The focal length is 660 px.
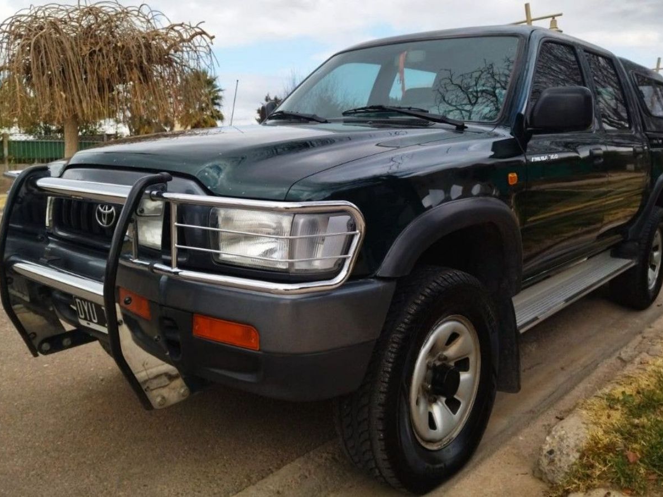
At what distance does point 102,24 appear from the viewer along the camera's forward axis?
30.2ft

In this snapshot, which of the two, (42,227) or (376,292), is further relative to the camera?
(42,227)

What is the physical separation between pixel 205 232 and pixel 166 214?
0.63 feet

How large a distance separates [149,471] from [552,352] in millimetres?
2692

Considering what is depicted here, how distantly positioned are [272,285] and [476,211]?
1.02m

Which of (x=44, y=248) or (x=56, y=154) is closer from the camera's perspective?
(x=44, y=248)

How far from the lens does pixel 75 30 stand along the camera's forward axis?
9.14 m

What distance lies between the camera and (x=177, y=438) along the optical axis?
10.1ft

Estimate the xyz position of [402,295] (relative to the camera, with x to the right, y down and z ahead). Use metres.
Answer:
(0.26, 0.17, 2.39)

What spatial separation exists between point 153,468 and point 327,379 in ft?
3.61

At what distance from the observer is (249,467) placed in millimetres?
2843

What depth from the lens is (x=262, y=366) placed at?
84.0 inches

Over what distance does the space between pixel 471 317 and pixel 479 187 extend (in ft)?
1.79

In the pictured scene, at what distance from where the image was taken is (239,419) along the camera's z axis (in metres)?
3.28

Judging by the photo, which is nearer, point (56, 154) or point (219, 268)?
point (219, 268)

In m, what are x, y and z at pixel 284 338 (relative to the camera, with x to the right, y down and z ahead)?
(-0.15, 0.28, 2.07)

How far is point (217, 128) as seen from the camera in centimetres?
342

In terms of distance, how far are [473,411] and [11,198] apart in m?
2.18

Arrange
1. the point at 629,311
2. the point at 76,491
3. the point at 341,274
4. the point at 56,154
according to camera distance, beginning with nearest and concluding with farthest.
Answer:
1. the point at 341,274
2. the point at 76,491
3. the point at 629,311
4. the point at 56,154

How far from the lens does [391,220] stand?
2309 mm

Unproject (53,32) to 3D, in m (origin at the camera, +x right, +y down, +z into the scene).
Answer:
(-3.77, -2.93, 9.01)

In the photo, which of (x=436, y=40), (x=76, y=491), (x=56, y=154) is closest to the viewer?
(x=76, y=491)

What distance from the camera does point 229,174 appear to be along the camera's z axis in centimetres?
227
